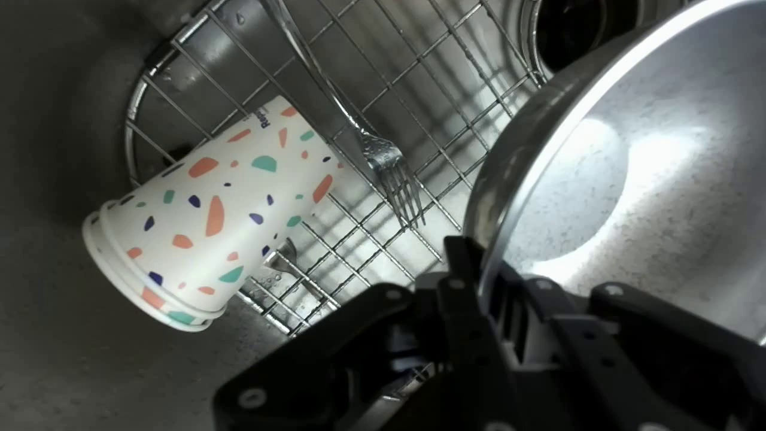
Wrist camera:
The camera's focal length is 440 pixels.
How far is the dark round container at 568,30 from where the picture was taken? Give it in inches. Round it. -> 11
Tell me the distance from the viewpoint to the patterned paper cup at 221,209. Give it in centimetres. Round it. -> 22
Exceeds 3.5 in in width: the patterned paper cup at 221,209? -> nope
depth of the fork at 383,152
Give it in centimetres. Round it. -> 30
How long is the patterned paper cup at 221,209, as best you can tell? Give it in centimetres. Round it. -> 12
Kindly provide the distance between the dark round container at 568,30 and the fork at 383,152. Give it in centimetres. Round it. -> 14
